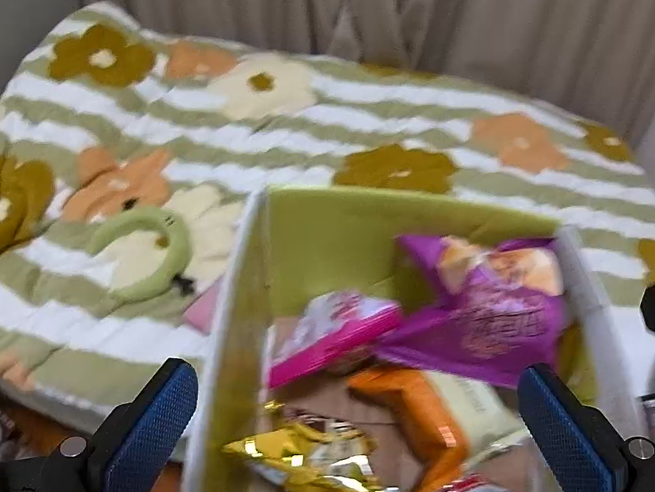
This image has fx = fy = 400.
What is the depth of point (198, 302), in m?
0.518
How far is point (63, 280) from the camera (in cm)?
49.2
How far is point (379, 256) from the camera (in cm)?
30.2
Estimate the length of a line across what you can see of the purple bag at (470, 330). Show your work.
True size ≈ 8.6 cm
Edge pixels: (461, 375), (487, 250)
Size in pixels = √((487 - 461)² + (375 - 250)²) = 128 px
